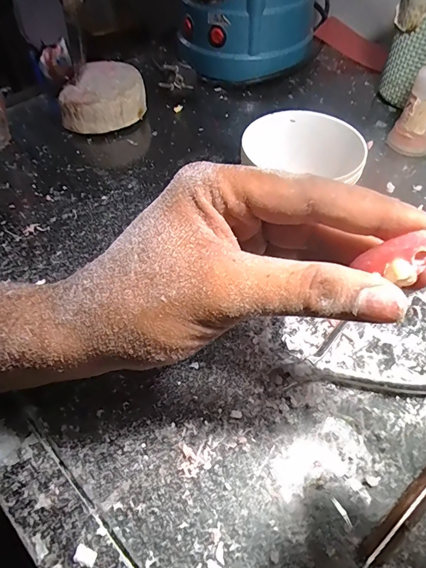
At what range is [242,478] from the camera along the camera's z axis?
19.6 centimetres

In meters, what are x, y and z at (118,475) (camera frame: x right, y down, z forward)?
(-0.051, 0.103, 0.197)

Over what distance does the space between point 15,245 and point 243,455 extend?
0.776 ft

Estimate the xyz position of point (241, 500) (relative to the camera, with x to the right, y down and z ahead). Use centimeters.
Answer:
(1.5, 11.2, 19.0)

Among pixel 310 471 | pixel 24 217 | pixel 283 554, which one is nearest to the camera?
pixel 283 554

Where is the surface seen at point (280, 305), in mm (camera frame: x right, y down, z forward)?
(24, 7, 130)

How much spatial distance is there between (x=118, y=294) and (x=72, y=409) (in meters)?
0.121

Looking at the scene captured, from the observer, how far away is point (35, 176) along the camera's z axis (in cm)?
35.0

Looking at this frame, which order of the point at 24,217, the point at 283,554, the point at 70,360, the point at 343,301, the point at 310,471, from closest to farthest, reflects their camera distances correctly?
the point at 343,301 → the point at 70,360 → the point at 283,554 → the point at 310,471 → the point at 24,217

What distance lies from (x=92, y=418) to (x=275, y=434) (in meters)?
0.107

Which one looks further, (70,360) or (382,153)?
(382,153)

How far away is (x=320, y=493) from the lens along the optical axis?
0.192m

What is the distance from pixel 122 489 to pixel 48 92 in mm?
482

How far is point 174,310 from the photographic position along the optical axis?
130 mm

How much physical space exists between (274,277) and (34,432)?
0.574ft

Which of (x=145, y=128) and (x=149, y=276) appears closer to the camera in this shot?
(x=149, y=276)

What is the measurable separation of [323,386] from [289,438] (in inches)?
1.50

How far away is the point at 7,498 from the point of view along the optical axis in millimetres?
194

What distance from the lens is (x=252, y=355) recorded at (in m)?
0.238

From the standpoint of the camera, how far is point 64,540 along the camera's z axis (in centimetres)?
18.3

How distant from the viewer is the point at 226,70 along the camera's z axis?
1.433 feet

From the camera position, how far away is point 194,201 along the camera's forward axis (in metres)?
0.139

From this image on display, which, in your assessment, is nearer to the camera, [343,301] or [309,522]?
[343,301]
